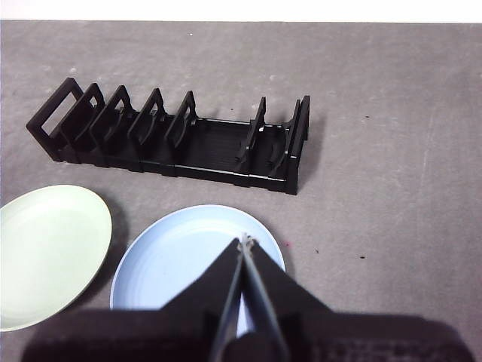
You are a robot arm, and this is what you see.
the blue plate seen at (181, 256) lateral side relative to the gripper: left
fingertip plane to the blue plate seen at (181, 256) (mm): 253
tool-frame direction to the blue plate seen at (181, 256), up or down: down
